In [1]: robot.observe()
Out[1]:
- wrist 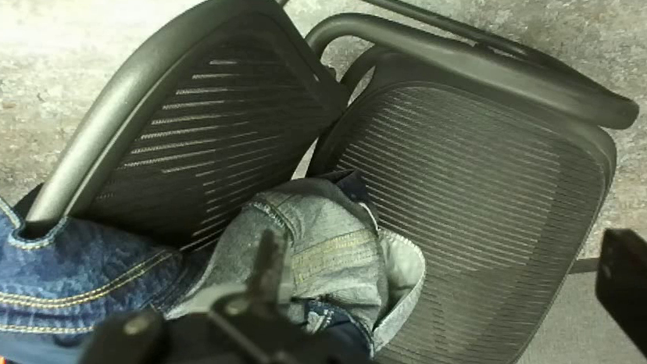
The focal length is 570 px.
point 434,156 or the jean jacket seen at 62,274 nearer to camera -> The jean jacket seen at 62,274.
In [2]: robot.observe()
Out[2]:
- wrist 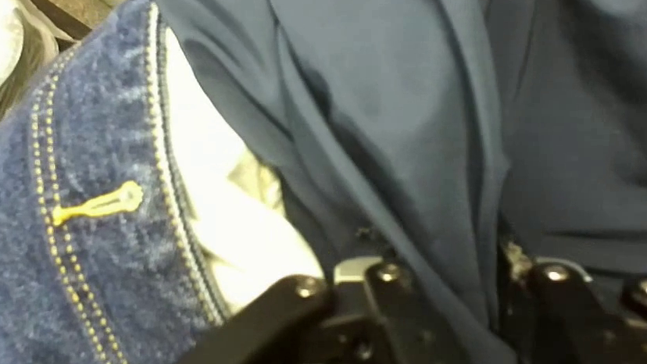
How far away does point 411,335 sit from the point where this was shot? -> 9.7 cm.
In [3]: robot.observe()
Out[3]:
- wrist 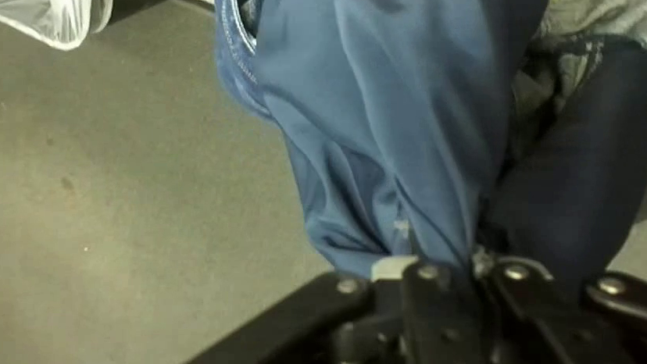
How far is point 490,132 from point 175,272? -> 192.9 cm.
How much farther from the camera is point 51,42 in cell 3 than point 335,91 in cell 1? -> 51.9 cm.
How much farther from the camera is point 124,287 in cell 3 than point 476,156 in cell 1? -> 124.9 cm.
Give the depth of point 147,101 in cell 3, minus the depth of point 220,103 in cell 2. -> 155.8 cm.
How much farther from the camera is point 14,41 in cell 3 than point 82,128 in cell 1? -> 144.5 cm.
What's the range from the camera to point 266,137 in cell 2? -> 14.2 cm.
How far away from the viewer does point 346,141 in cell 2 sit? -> 13.3 cm.
